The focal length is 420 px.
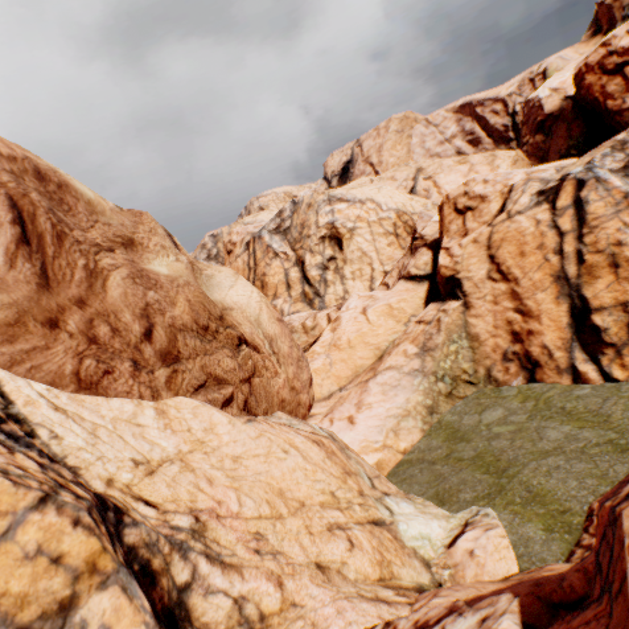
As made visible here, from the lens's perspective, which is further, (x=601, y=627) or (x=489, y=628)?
(x=489, y=628)

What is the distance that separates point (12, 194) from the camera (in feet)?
29.9

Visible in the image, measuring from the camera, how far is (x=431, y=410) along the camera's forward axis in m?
17.1

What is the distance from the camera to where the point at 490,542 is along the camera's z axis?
9.16 m

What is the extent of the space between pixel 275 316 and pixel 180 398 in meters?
7.33

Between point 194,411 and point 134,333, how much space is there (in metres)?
2.55

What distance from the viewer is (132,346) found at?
10284mm

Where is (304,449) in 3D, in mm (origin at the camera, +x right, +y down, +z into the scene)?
(-290, 3609, 11309)

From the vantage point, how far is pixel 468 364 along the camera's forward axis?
18113mm

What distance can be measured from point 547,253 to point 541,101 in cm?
5532

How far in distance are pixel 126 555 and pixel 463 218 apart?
20.2m

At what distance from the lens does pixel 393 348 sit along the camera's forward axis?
65.3 feet

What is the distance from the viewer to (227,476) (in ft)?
30.0

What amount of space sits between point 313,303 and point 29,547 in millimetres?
30738

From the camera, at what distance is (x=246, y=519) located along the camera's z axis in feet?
26.6

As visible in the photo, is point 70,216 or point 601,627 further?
point 70,216

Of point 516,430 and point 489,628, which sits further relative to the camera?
point 516,430

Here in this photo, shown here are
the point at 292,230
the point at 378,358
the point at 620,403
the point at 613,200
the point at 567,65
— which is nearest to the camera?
the point at 620,403

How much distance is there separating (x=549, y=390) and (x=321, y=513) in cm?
1018

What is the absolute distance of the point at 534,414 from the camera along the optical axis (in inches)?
560

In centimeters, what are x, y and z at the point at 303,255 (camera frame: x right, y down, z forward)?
(-102, -496, 3550)

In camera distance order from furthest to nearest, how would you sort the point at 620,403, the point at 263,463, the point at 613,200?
1. the point at 613,200
2. the point at 620,403
3. the point at 263,463

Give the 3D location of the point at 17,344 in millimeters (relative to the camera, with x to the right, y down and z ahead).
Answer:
(-6010, 599, 8205)
